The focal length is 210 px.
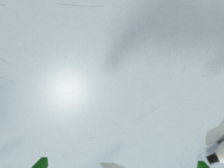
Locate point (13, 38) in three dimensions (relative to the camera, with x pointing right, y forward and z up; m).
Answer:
(-0.104, 0.226, 0.048)

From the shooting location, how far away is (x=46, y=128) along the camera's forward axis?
257 millimetres

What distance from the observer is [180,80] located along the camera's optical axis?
227 mm

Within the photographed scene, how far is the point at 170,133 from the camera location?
24.7 centimetres

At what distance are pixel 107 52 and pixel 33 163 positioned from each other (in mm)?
173

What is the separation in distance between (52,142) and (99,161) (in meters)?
0.063

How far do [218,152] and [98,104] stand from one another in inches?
5.72

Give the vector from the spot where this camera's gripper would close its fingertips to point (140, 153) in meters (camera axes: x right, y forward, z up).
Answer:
(0.029, 0.119, -0.034)

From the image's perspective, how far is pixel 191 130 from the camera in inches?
9.62

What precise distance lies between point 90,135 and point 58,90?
6.5 centimetres

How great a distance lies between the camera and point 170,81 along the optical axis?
228mm

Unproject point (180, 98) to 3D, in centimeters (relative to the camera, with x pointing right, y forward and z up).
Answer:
(7.6, 23.3, -1.6)

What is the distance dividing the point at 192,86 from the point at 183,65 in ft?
0.087

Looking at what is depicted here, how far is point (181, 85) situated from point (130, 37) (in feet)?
0.252

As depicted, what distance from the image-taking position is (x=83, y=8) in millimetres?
212

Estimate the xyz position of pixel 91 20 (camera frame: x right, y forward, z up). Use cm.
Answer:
(-2.0, 21.5, 6.4)

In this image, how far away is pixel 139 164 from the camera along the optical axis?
264 millimetres

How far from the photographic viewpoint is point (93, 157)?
265mm

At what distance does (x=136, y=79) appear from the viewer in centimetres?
23.0
